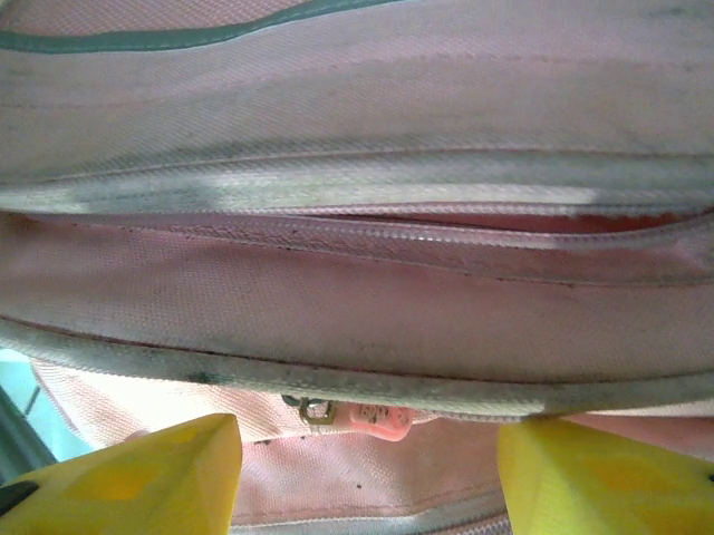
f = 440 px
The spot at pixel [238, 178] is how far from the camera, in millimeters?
The depth is 77 millimeters.

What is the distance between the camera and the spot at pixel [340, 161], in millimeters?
Close to 74 millimeters.

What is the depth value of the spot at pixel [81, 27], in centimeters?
Looks like 11.1 centimeters.

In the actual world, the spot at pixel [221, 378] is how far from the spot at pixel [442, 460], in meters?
0.070 meters or so.

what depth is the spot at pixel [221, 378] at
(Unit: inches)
I'd say 3.1 inches.

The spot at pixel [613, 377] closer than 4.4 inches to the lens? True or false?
true

